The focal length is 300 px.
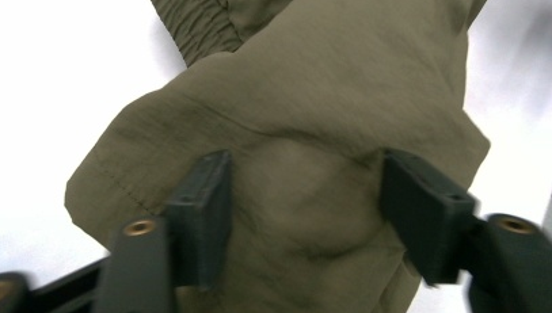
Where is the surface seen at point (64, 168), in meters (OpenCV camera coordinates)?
(-0.128, 0.007, 0.178)

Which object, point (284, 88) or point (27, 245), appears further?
point (27, 245)

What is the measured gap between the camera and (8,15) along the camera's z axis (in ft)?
0.72

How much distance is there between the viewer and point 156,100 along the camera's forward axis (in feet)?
0.30

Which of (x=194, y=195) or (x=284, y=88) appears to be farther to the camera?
(x=284, y=88)

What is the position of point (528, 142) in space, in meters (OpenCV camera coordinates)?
(0.193, -0.010, 0.223)

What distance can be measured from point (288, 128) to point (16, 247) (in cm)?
16.8

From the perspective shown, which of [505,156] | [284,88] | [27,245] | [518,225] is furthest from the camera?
[505,156]

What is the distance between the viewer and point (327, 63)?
0.309 ft

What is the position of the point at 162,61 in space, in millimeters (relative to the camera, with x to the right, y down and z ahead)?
(-85, -71, 218)

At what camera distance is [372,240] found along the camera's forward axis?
4.05 inches

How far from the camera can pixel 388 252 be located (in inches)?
4.21

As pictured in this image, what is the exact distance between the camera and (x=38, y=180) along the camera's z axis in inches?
6.82

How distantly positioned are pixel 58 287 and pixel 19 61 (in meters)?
0.22

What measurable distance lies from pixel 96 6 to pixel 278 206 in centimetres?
24.2

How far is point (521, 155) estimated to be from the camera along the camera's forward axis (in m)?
0.22

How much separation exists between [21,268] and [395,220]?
18.6 centimetres

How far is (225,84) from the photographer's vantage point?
0.296 feet

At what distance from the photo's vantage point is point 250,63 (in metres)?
0.09

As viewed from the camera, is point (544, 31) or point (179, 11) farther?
point (544, 31)

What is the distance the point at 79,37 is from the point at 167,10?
0.295 feet

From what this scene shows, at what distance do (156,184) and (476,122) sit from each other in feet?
0.78

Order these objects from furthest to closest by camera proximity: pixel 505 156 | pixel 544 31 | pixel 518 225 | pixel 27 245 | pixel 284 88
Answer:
pixel 544 31
pixel 505 156
pixel 27 245
pixel 284 88
pixel 518 225
